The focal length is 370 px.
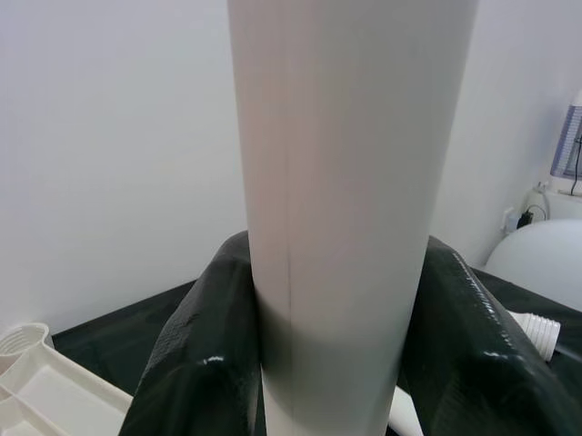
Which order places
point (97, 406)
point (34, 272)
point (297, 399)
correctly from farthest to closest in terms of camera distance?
point (34, 272), point (97, 406), point (297, 399)

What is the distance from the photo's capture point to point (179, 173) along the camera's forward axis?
526 mm

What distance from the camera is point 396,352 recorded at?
0.072 m

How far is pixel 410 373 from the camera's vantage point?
74mm

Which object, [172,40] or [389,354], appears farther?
[172,40]

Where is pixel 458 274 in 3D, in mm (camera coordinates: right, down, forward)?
(30, 11, 68)

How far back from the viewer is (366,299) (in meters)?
0.061

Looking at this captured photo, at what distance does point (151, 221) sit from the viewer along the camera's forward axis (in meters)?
0.522

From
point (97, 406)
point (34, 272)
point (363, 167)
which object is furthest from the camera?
point (34, 272)

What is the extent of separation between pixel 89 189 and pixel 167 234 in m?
0.127

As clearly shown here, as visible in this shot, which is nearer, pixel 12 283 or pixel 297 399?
pixel 297 399

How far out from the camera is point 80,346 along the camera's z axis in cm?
46.8

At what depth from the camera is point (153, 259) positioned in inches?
21.42

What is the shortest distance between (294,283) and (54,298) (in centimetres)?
52.1

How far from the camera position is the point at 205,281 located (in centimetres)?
6.7

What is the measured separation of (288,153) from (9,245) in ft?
1.618

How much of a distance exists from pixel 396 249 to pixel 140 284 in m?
0.552

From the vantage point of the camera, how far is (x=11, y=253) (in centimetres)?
42.3

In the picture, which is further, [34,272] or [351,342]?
[34,272]

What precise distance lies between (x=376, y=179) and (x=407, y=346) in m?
0.040

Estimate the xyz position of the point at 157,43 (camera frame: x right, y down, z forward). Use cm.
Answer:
(-17.2, -21.6, 45.8)

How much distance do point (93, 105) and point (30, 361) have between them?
0.300 metres

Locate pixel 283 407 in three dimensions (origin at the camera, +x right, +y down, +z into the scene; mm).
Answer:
(-3, 41, 79)
